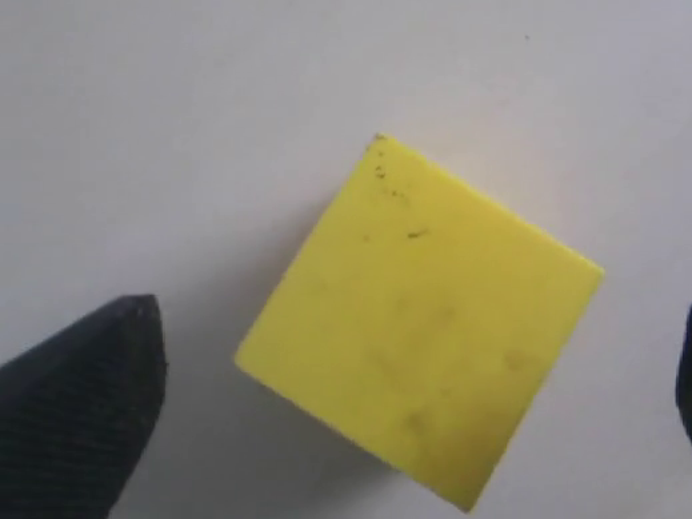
Input: How far would the fingers have to move in a straight line to touch the yellow cube?
Output: Approximately 22 mm.
